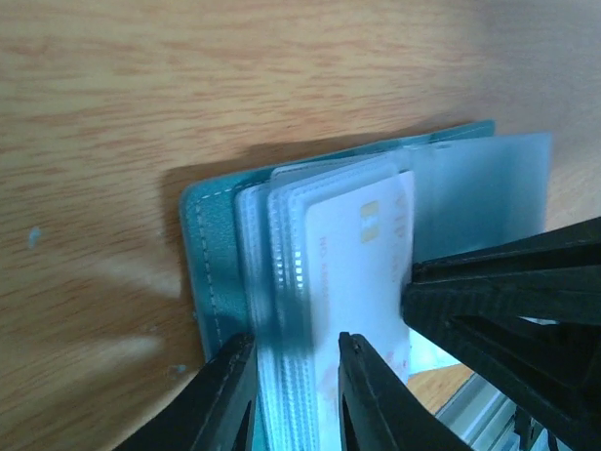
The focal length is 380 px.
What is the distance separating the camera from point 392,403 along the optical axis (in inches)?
2.45

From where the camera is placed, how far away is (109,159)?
0.07 meters

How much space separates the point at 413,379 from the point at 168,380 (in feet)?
0.42

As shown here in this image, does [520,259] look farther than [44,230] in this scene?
Yes

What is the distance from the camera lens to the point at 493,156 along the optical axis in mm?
151

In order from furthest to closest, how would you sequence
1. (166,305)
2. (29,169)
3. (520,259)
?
1. (520,259)
2. (166,305)
3. (29,169)

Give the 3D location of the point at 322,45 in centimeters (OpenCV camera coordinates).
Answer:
(0.6, -5.1, 10.7)

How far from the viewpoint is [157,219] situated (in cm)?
8.4

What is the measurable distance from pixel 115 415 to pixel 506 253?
5.01 inches

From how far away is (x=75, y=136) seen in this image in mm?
71

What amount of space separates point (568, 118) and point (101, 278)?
31.0 centimetres

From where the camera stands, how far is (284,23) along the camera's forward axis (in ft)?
0.32

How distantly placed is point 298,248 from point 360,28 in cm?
7.3

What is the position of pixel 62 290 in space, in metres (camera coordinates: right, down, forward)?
(-0.047, 0.013, 0.074)

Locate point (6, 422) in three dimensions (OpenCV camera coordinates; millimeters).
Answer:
(-56, 37, 72)

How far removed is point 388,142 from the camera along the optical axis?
132 mm

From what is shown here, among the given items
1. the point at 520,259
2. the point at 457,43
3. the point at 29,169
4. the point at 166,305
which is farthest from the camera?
the point at 457,43

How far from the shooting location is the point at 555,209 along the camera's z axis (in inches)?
11.24

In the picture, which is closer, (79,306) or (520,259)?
(79,306)

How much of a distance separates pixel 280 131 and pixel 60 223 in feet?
0.18

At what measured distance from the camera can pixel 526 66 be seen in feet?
0.67

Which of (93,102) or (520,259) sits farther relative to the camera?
(520,259)

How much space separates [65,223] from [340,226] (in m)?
0.06
